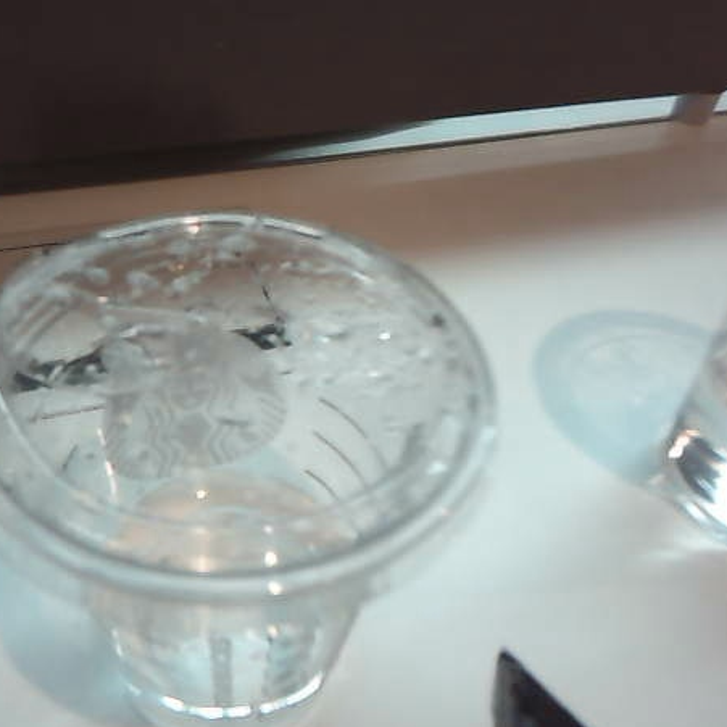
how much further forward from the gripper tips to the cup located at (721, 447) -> ~13 centimeters
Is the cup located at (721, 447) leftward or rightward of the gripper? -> right
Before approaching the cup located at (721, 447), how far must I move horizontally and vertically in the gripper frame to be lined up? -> right by 14 centimeters, then down by 5 centimeters
